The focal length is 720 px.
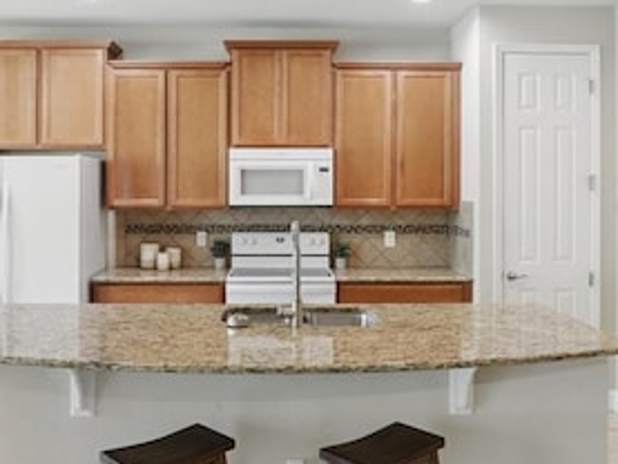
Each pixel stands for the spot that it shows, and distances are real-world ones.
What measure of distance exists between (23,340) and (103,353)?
405mm

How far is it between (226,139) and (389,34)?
1.50 meters

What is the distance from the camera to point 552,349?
260 cm

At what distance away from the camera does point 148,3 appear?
14.9 feet

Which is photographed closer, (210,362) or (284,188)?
(210,362)

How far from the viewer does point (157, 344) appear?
2.63 m

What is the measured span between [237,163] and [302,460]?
8.32ft

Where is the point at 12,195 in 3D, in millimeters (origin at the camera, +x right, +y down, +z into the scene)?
(-1882, -237, 4491)

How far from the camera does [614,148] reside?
4.80m

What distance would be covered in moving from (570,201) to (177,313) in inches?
113

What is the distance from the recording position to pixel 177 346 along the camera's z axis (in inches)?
102

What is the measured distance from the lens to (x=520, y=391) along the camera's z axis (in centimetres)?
292

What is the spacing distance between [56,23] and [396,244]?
2.99 metres

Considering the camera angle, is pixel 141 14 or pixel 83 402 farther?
pixel 141 14

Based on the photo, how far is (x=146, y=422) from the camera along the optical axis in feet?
9.29

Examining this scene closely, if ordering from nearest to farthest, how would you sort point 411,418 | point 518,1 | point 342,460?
1. point 342,460
2. point 411,418
3. point 518,1

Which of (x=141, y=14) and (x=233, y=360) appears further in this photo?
(x=141, y=14)

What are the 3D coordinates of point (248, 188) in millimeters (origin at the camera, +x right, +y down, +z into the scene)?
(-426, -310, 5010)

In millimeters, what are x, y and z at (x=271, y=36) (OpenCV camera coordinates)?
(-288, -1459, 5276)

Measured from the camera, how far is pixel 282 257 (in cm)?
530

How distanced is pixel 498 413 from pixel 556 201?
2.29 m

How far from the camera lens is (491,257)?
189 inches

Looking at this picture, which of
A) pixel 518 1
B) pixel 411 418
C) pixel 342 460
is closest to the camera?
pixel 342 460
